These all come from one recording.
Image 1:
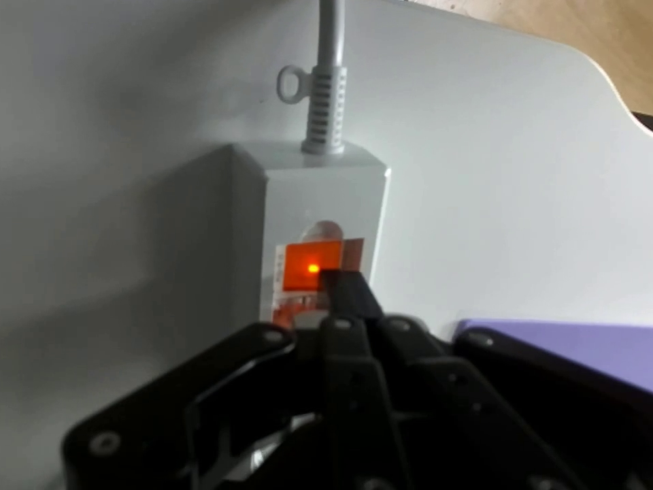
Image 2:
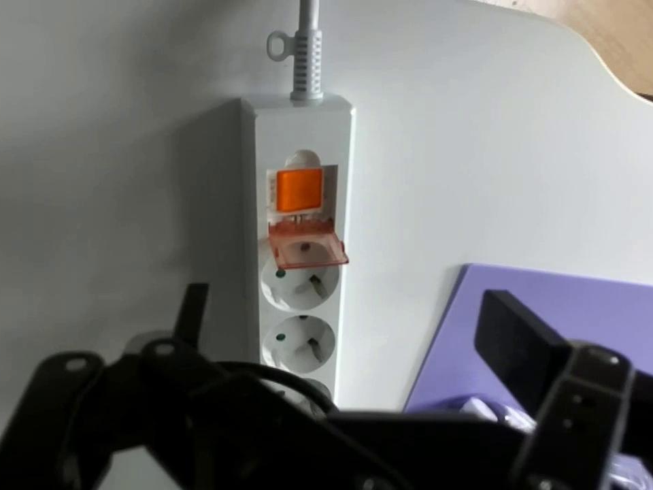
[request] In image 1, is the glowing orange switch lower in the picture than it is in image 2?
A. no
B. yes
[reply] B
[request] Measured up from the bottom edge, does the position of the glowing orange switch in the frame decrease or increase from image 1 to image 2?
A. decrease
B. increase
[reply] B
